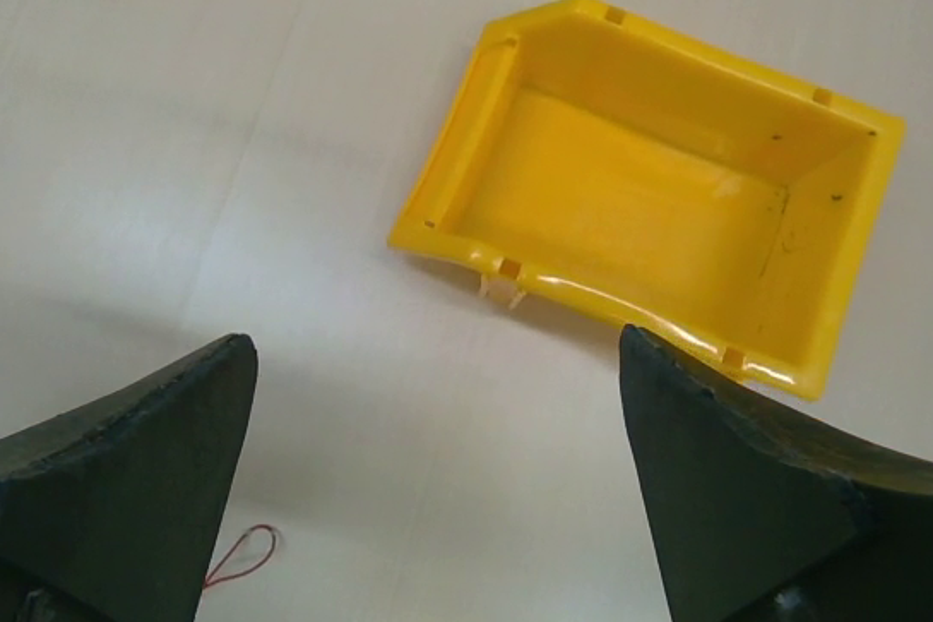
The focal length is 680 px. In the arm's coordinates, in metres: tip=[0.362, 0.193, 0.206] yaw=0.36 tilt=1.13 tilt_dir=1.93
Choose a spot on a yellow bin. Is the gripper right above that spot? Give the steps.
Yellow bin: at (644, 185)
Spot straight below the gripper: (448, 393)
Error right in the picture ≈ 0.099 m
Error up in the picture ≈ 0.101 m
Picture right, in the arm's axes = (cos(yaw), sin(yaw)) = (cos(0.36), sin(0.36)) = (0.936, 0.352)
Picture up, in the arm's axes = (-sin(yaw), cos(yaw)) = (-0.352, 0.936)
Move = error right · picture right + error up · picture up = 0.099 · (0.936, 0.352) + 0.101 · (-0.352, 0.936) = (0.057, 0.129) m
New position = tip + move = (0.362, 0.193) + (0.057, 0.129) = (0.419, 0.322) m
Distance to move = √(0.057² + 0.129²) = 0.141 m
Lined up (within 0.02 m)? 0.141 ≥ 0.02, so no
